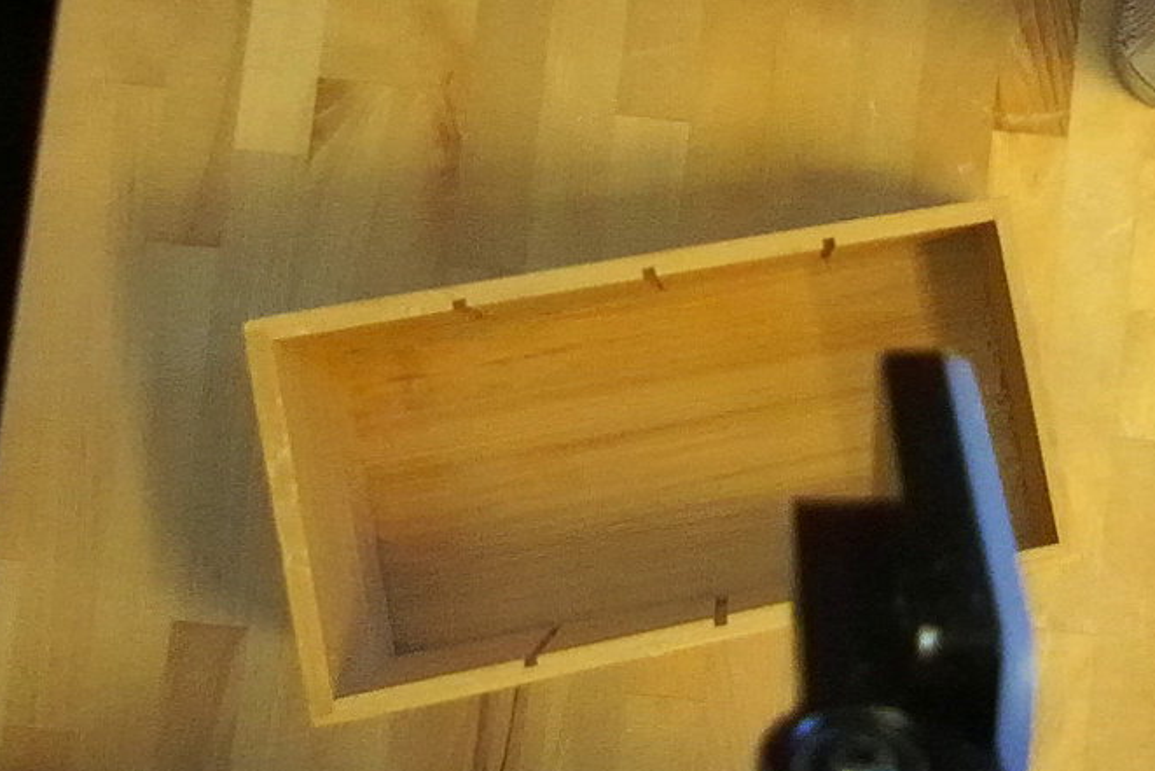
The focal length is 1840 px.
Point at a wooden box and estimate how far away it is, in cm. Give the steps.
Pixel: (553, 437)
Opposite edges: (276, 524), (1029, 393)
Apparent size = sqrt((1029 - 276)^2 + (524 - 393)^2) = 764 px
Physical size ≈ 26.2 cm
Distance = focal length * physical size / apparent size = 1840 * 26.2 / 764 = 63.1 cm
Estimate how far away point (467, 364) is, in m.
0.67
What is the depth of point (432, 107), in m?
0.69
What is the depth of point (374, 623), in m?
0.63
